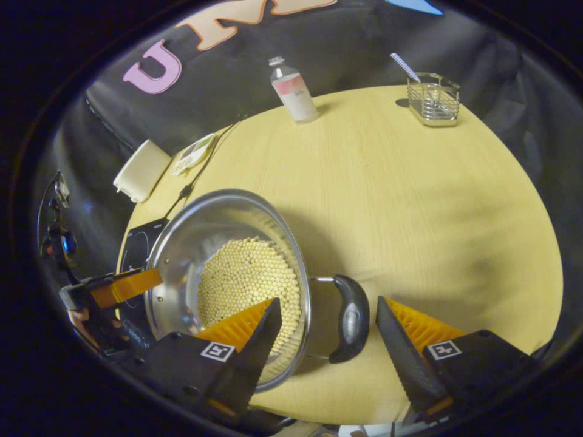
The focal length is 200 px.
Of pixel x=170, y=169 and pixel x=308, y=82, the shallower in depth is pixel x=308, y=82.
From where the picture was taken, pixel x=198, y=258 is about 268 mm away.
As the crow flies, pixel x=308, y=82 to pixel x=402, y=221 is 480 mm.
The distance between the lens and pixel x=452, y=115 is 194 mm.
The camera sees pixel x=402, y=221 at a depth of 189 mm.
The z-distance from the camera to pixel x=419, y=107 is 223 mm.
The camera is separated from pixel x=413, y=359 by 54 mm.
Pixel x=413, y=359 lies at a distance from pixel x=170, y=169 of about 777 mm.
